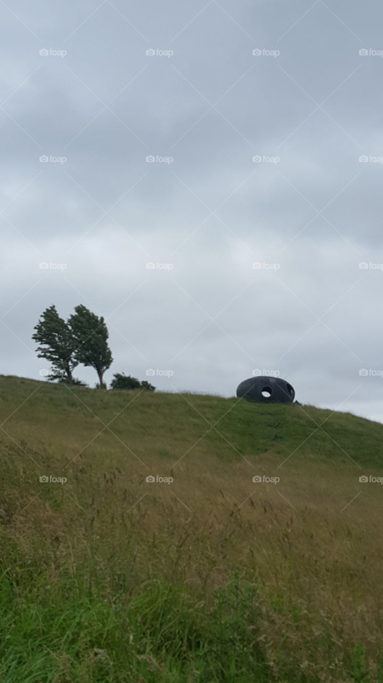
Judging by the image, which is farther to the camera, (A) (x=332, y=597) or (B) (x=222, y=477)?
(B) (x=222, y=477)

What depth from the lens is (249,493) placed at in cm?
1109

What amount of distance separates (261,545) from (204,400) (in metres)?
35.9

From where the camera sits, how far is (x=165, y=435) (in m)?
30.7

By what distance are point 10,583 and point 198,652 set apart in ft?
6.25

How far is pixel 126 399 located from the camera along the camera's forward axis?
38875 millimetres

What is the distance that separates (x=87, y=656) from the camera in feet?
10.8

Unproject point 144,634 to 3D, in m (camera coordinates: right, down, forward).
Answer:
(-0.32, 1.97, 3.68)

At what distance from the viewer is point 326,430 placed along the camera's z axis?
37.6 m

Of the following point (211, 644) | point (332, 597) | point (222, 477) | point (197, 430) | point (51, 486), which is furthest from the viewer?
point (197, 430)

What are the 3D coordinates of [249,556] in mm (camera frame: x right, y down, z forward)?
(561, 2090, 5328)

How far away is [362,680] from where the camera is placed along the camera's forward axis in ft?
9.78

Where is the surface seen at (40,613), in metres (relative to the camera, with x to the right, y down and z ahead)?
(-1.04, 1.88, 3.78)

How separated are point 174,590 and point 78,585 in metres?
0.72

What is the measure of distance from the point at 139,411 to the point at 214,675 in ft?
108

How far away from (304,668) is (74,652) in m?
1.38

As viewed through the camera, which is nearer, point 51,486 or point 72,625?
point 72,625

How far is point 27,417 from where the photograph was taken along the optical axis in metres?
29.4

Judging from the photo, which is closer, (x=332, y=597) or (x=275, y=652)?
(x=275, y=652)

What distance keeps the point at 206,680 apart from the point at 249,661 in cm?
28

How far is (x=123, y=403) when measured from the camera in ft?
123

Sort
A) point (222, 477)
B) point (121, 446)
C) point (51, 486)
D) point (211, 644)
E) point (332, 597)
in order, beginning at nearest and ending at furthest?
point (211, 644) → point (332, 597) → point (51, 486) → point (222, 477) → point (121, 446)

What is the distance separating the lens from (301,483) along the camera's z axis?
20672 mm
